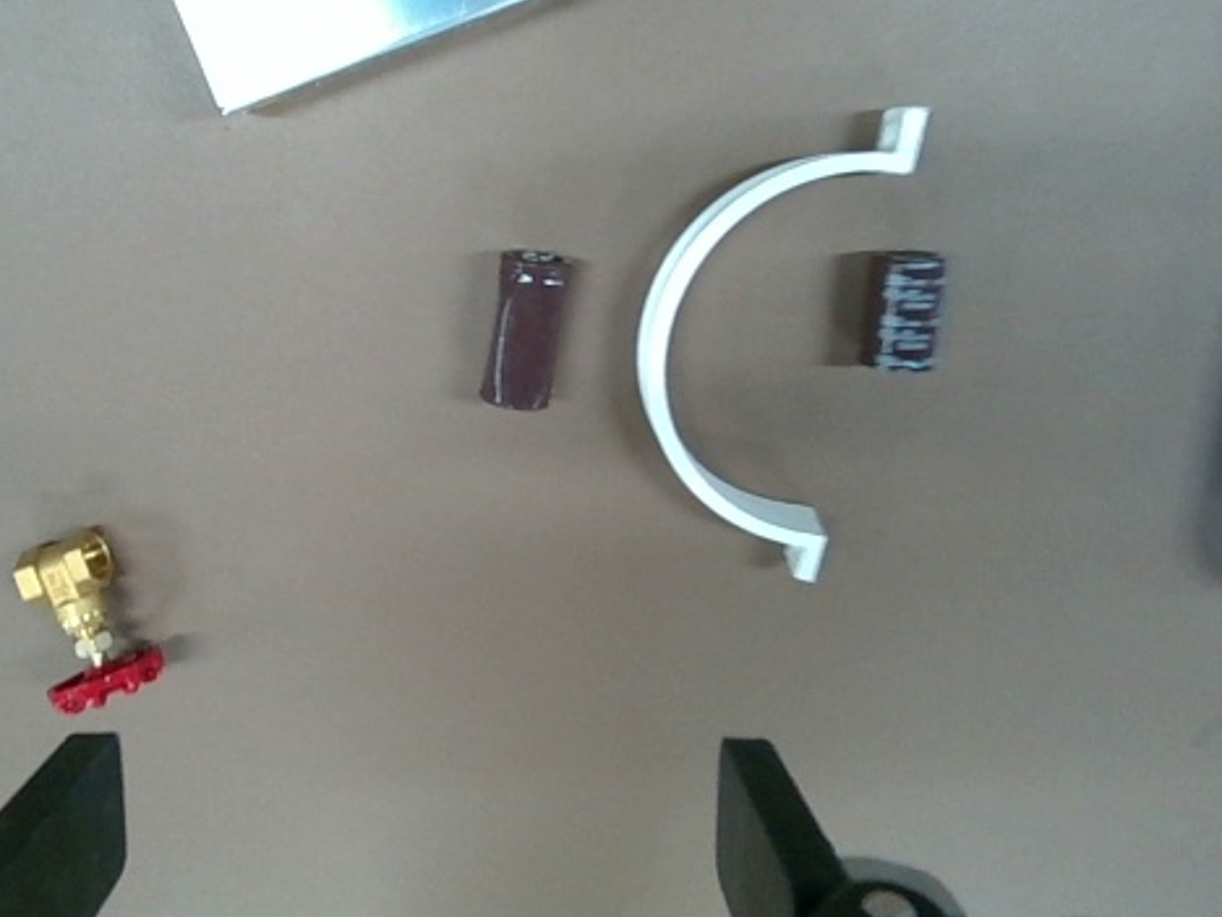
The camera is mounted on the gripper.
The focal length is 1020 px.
Which of the image's two halves, left or right, should you print if you want the black capacitor seen at <907, 280> in the print? right
The black capacitor seen at <907, 280> should sit in the middle of the final image. Adding canvas is not allowed, only trimming: which side, right or left? left
Splitting the picture with one vertical line so the dark-brown cylindrical capacitor seen at <531, 275> and the white curved strip land on different sides, which side gets the dark-brown cylindrical capacitor seen at <531, 275>: right or left? left
To place a cup beside the dark-brown cylindrical capacitor seen at <531, 275> on the side away from the white curved strip, should it go left or right of the dark-brown cylindrical capacitor seen at <531, 275> in the image? left
